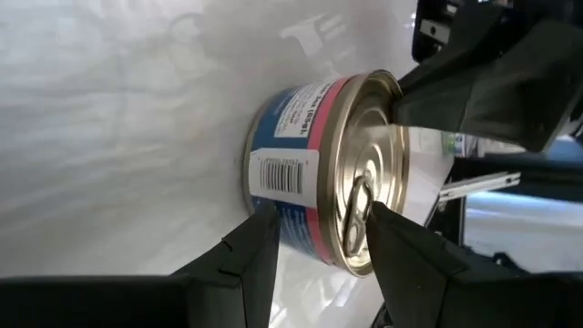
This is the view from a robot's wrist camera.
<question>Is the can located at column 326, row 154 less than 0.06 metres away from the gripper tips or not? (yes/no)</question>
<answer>yes</answer>
